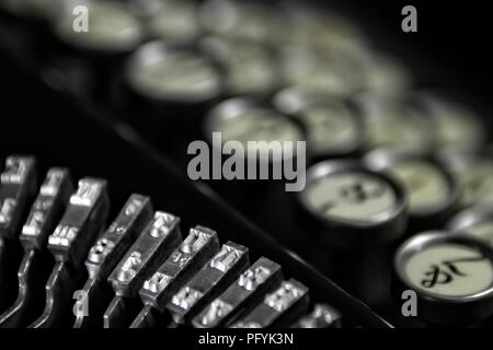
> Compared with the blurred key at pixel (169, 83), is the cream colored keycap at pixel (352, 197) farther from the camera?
no
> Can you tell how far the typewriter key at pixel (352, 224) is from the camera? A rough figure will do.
about 162 mm
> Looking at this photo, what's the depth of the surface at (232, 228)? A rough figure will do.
about 157 mm
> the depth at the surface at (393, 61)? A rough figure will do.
about 223 mm
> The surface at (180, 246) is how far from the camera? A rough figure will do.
about 149 mm
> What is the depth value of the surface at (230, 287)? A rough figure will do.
about 146 mm
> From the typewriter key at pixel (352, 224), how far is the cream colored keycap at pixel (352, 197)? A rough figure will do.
about 10 mm
